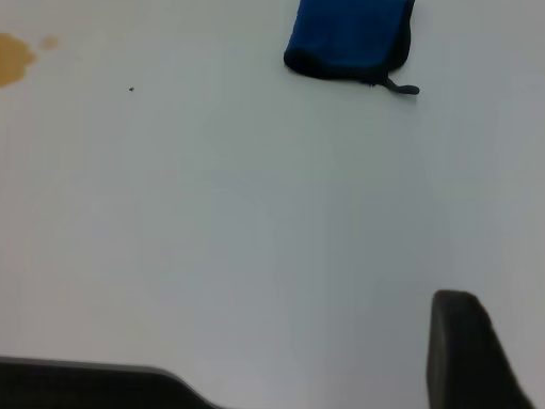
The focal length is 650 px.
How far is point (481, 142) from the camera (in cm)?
56.0
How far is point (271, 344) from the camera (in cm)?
46.4
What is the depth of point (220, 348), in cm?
46.2
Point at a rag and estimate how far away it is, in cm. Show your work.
Pixel: (349, 29)
Opposite edges: (295, 22), (410, 44)
Apparent span = sqrt((410 - 295)^2 + (44 - 22)^2) = 117 px
Actual span: about 11.1 cm
Depth = focal length * actual span / apparent span = 650 * 11.1 / 117 = 61.7 cm
